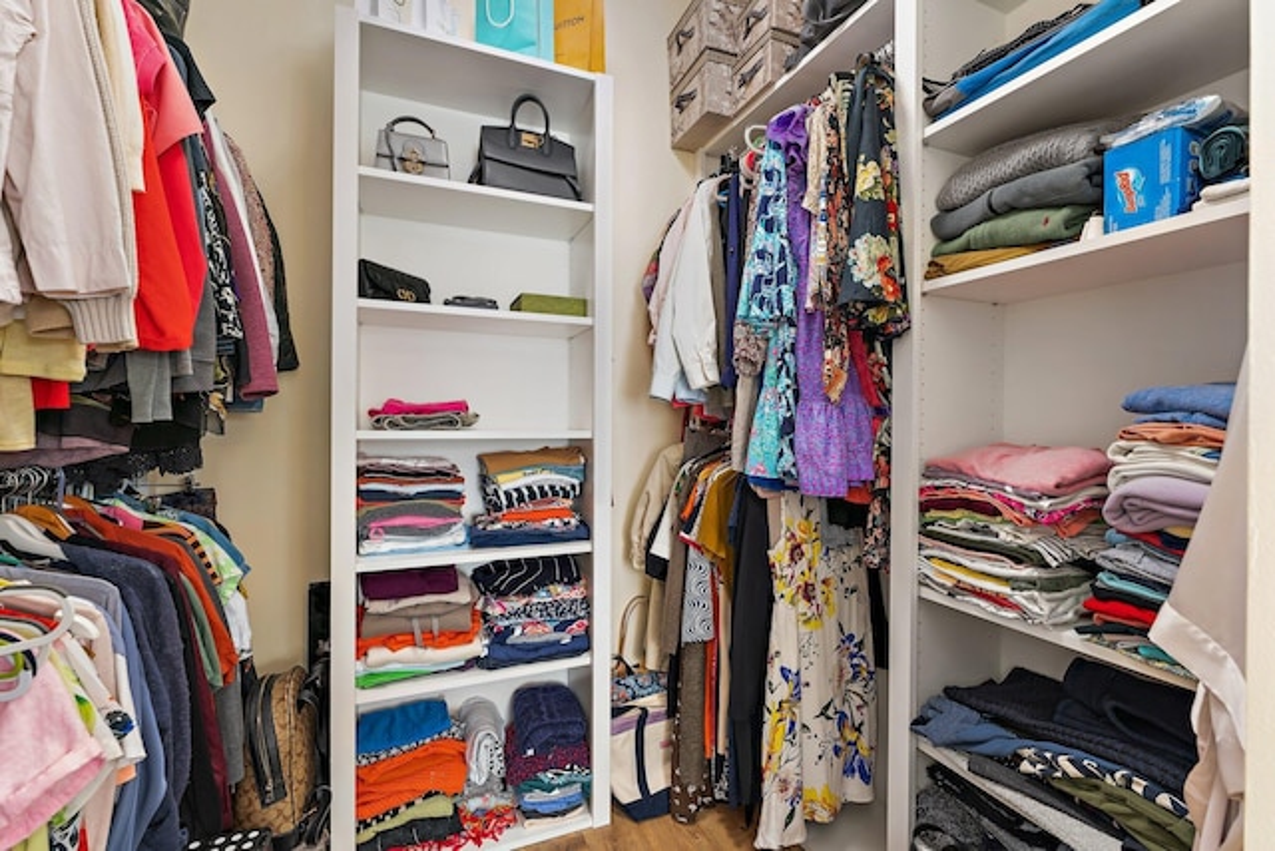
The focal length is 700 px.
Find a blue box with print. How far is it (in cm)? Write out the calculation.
Position in the image: (1150, 178)
Edges: (1102, 218), (1200, 136)
Size in pixels = sqrt((1200 - 1102)^2 + (218 - 136)^2) = 128 px
Real size: about 19.8 cm
Distance = focal length * real size / size in pixels = 700 * 19.8 / 128 = 108.3 cm
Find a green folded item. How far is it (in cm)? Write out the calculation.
Position in the image: (1020, 230)
Edges: (931, 252), (1096, 208)
Size in pixels = sqrt((1096 - 931)^2 + (252 - 208)^2) = 171 px
Real size: about 30.6 cm
Distance = focal length * real size / size in pixels = 700 * 30.6 / 171 = 125.3 cm
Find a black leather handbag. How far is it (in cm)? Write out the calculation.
Position in the image: (526, 158)
Edges: (479, 136), (578, 180)
Size in pixels = sqrt((578 - 479)^2 + (180 - 136)^2) = 108 px
Real size: about 29.3 cm
Distance = focal length * real size / size in pixels = 700 * 29.3 / 108 = 189.9 cm
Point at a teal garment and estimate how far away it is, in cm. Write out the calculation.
Position in the image: (775, 325)
Edges: (771, 122), (775, 485)
Size in pixels = sqrt((775 - 771)^2 + (485 - 122)^2) = 363 px
Real size: about 80.7 cm
Distance = focal length * real size / size in pixels = 700 * 80.7 / 363 = 155.6 cm
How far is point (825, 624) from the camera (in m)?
1.684
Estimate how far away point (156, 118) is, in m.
1.090
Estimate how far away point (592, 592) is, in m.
1.932
